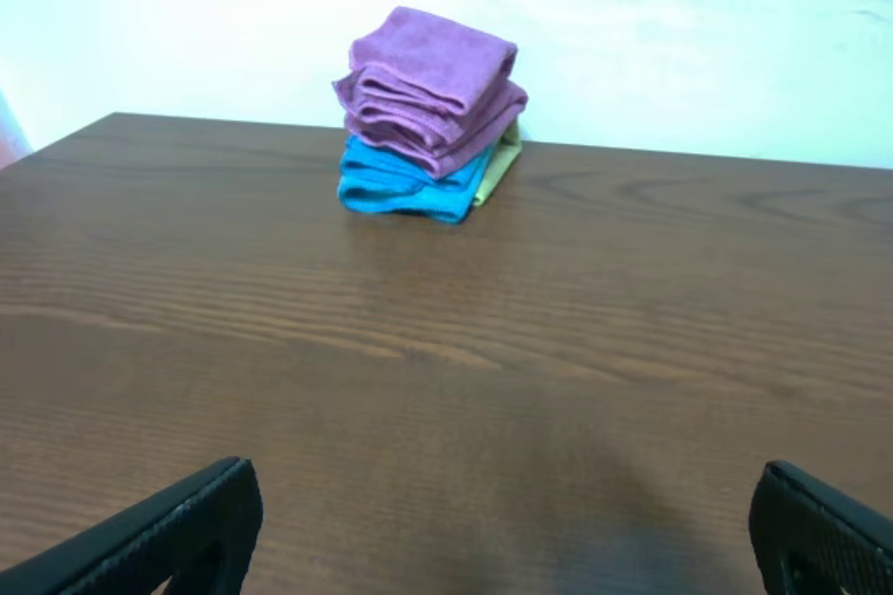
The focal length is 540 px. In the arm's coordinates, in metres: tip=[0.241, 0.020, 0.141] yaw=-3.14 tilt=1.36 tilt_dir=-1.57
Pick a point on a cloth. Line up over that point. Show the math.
Cloth: at (386, 187)
Where the gripper would land: below the image
Offset right in the image: about -0.095 m
Offset up in the image: about 0.360 m
Image right, in the arm's axes = (cos(yaw), sin(yaw)) = (cos(-3.14), sin(-3.14)) = (-1.000, -0.002)
Image up, in the arm's axes = (-sin(yaw), cos(yaw)) = (0.002, -1.000)
Move = offset right * image right + offset up * image up = -0.095 * (-1.000, -0.002) + 0.360 * (0.002, -1.000) = (0.096, -0.360) m
New position = tip + move = (0.241, 0.020) + (0.096, -0.360) = (0.337, -0.340) m
Distance to move = sqrt(0.096^2 + (-0.360)^2) = 0.373 m
Already lined up (within 0.02 m)? 0.373 >= 0.02, so no
